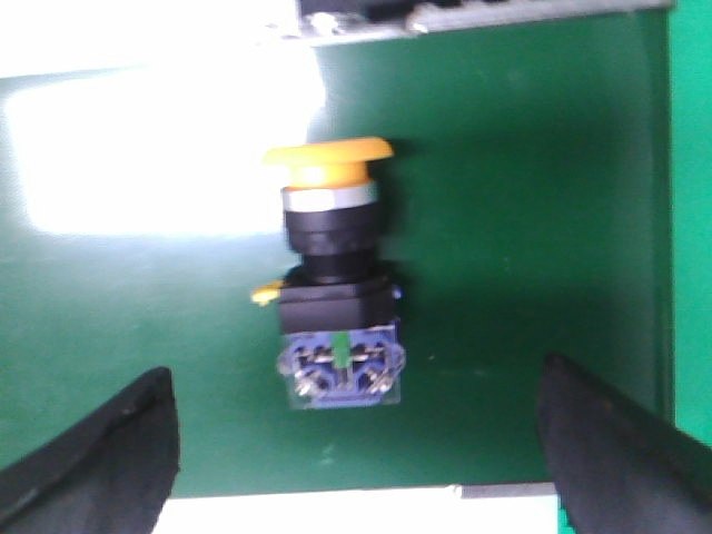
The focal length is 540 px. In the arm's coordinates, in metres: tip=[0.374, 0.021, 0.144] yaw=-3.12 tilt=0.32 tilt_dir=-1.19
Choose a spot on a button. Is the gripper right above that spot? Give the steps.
Button: pixel (334, 289)
Where the gripper would land: (381, 342)
Error right in the image ≈ -0.014 m
Error up in the image ≈ 0.018 m
Image right, in the arm's axes = (cos(yaw), sin(yaw)) = (cos(-3.12), sin(-3.12)) = (-1.000, -0.022)
Image up, in the arm's axes = (-sin(yaw), cos(yaw)) = (0.022, -1.000)
Move = error right * image right + error up * image up = -0.014 * (-1.000, -0.022) + 0.018 * (0.022, -1.000) = (0.014, -0.018) m
Target = tip + move = (0.374, 0.021) + (0.014, -0.018) = (0.388, 0.003) m
Distance to move = sqrt(0.014^2 + (-0.018)^2) = 0.023 m
Lined up (within 0.02 m)? 0.023 >= 0.02, so no
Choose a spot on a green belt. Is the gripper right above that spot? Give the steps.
Green belt: pixel (533, 223)
Where the gripper would land: (381, 342)
Error right in the image ≈ 0.051 m
Error up in the image ≈ 0.037 m
Image right, in the arm's axes = (cos(yaw), sin(yaw)) = (cos(-3.12), sin(-3.12)) = (-1.000, -0.022)
Image up, in the arm's axes = (-sin(yaw), cos(yaw)) = (0.022, -1.000)
Move = error right * image right + error up * image up = 0.051 * (-1.000, -0.022) + 0.037 * (0.022, -1.000) = (-0.050, -0.038) m
Target = tip + move = (0.374, 0.021) + (-0.050, -0.038) = (0.324, -0.017) m
Distance to move = sqrt((-0.050)^2 + (-0.038)^2) = 0.063 m
Lined up (within 0.02 m)? 0.063 >= 0.02, so no
